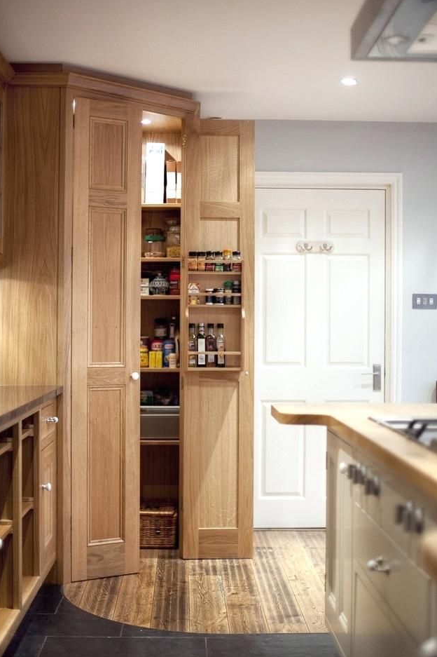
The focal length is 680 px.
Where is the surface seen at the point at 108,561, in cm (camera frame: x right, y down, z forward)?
(-55, 116, 342)

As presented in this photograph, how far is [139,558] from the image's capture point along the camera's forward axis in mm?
3597

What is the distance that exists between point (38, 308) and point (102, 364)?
0.42 meters

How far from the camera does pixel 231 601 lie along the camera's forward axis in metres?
3.11

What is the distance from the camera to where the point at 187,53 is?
3.15m

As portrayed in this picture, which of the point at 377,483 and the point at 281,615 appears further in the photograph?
the point at 281,615

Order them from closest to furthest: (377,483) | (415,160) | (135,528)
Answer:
1. (377,483)
2. (135,528)
3. (415,160)

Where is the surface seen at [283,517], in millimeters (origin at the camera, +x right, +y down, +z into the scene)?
(411, 1181, 4283)

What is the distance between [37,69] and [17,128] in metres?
0.30

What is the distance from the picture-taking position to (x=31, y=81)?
3.29 m

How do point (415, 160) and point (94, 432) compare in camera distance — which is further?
point (415, 160)

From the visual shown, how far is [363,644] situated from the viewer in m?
2.01

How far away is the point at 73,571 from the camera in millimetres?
3331

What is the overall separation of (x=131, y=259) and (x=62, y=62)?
1.00m

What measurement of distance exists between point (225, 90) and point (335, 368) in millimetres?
1809

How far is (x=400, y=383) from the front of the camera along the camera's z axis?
4274mm

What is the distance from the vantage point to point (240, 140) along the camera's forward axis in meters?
3.76

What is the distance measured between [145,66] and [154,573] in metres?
2.53

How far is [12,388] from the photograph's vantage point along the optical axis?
3.14 meters

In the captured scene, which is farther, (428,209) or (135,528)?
(428,209)

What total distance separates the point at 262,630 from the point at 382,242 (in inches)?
98.3

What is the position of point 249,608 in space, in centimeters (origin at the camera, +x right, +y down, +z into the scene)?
(14, 124, 304)

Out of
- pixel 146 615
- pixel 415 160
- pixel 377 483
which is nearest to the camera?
pixel 377 483
